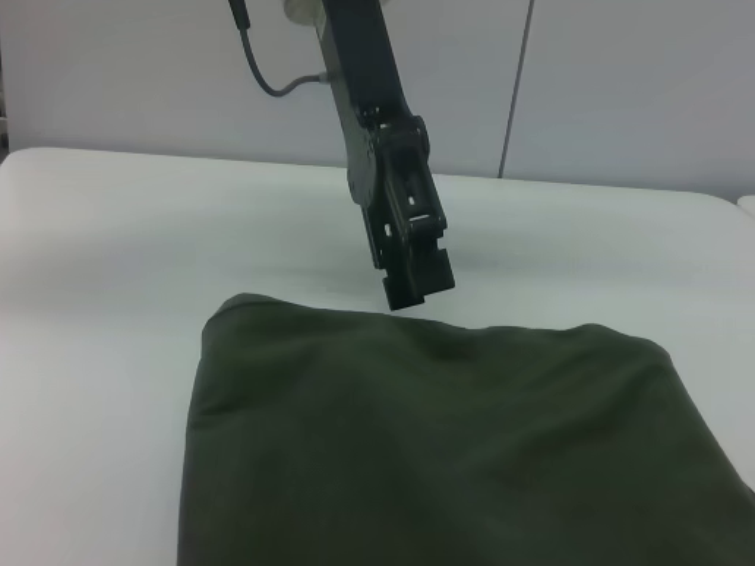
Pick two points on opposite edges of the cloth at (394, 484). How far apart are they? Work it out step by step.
True size ~ 23.8 cm
Endpoints: (183, 484), (742, 484)
Size in pixels = 742 - 183 = 559 px
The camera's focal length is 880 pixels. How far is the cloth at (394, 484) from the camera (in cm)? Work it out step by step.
Depth = focal length * true size / size in pixels = 880 * 23.8 / 559 = 37.5 cm
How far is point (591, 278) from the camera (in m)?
0.611
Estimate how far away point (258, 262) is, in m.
0.576
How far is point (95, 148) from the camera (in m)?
0.745
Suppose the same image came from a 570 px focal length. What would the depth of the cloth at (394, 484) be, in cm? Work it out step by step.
Depth = focal length * true size / size in pixels = 570 * 23.8 / 559 = 24.3 cm
